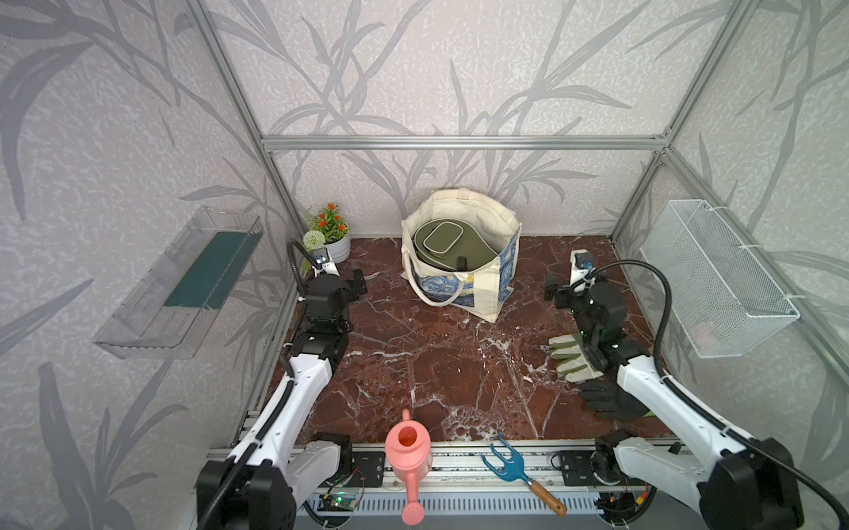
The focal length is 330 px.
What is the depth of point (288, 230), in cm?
118.2
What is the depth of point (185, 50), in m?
0.713
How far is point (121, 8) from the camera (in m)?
0.574
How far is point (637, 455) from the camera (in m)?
0.590
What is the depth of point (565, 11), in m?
0.743
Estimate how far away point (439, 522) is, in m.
0.691
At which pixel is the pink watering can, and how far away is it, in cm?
(409, 455), 66.9 cm
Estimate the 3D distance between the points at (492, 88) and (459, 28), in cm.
16.3
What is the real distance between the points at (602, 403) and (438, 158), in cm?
83.3
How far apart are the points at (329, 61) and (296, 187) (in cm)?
42.9
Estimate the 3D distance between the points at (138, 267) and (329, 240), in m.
0.515
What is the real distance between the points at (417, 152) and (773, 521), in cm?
102.9
